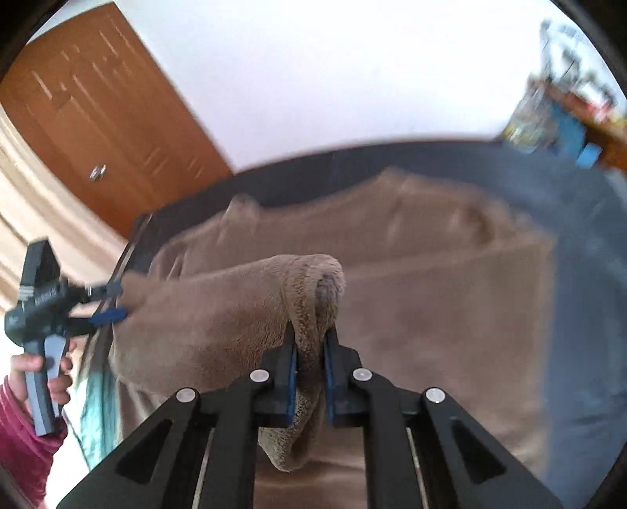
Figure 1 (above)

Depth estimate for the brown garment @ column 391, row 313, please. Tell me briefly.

Close to 6.3in.

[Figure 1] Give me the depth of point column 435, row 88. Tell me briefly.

33.3in.

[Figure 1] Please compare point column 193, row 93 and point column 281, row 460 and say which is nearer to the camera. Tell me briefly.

It looks like point column 281, row 460 is nearer.

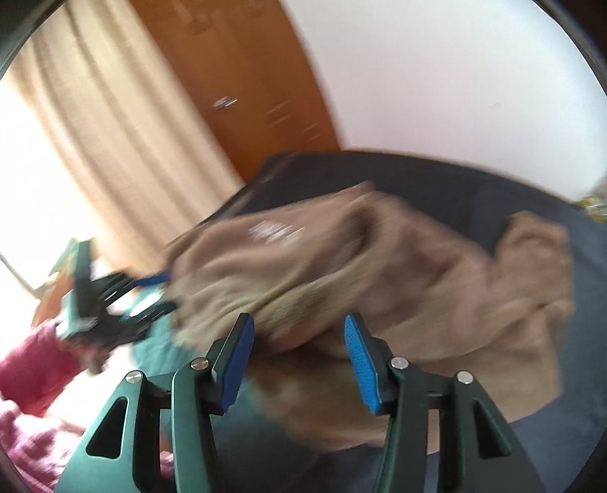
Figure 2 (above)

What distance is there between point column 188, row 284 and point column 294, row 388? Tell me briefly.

I'd say 7.0in.

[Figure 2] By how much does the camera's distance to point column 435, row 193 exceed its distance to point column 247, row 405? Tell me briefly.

About 3.9in further away.

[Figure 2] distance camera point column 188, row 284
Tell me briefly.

The camera is 10.5in from point column 188, row 284.

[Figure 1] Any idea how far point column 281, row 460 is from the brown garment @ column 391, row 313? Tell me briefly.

Approximately 4.7in.

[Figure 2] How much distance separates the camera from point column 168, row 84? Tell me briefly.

It's about 27.6in away.

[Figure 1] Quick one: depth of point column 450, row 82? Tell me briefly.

Roughly 30.9in from the viewpoint.

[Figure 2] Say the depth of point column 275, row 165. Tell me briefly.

24.2in.

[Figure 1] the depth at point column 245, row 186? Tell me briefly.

I'd say 14.5in.

